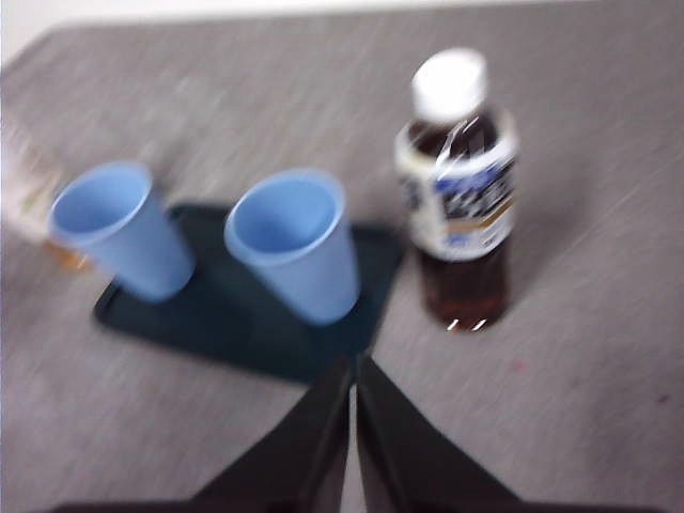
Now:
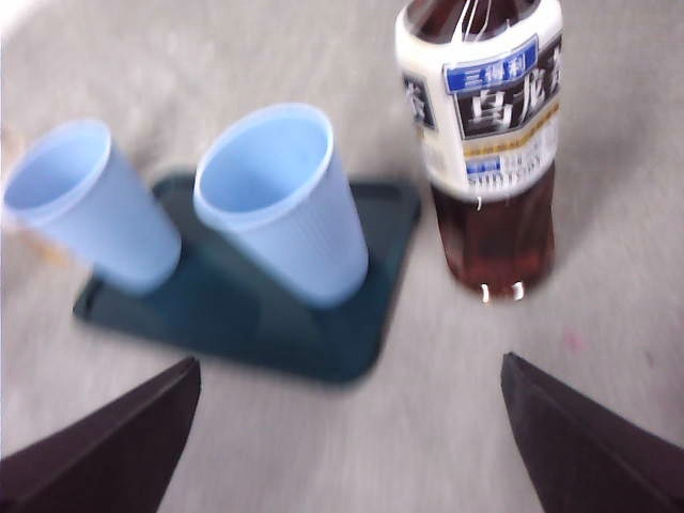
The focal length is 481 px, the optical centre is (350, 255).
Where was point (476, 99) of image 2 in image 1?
[454, 197]
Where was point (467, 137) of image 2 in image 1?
[447, 220]
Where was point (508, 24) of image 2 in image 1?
[479, 151]
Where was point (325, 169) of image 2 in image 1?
[335, 225]
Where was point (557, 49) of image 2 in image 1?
[513, 165]
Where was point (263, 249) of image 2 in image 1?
[277, 282]
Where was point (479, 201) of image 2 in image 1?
[451, 260]
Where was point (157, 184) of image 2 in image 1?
[173, 212]
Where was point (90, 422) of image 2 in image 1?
on the gripper
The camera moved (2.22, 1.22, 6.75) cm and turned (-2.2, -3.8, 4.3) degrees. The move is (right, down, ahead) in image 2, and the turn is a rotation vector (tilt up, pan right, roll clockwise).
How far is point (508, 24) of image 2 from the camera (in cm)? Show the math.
In image 1: (479, 151)
Lens distortion: small
With the camera's turn undone = (479, 151) rotated by (2.2, 3.8, -4.3) degrees = (506, 118)
Disparity in y = 118 - 24 = 94 px
Pixels from centre = 118 - 255 = -137 px
Depth = (focal length · move down - pixels from centre · move ahead) / disparity = (481 · 1.22 - (-137) · 6.75) / 94 = (586.82 - (-924.75)) / 94 = 1511.57 / 94 = 16.1 cm
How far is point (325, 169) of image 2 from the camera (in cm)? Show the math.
In image 1: (335, 225)
Lens distortion: small
With the camera's turn undone = (335, 225) rotated by (2.2, 3.8, -4.3) degrees = (364, 206)
Disparity in x = 364 - 325 = 39 px
Pixels from centre = 364 - 350 = 14 px
Depth = (focal length · move right - pixels from centre · move ahead) / disparity = (481 · 2.22 - 14 · 6.75) / 39 = (1067.82 - 94.5) / 39 = 973.32 / 39 = 25.0 cm
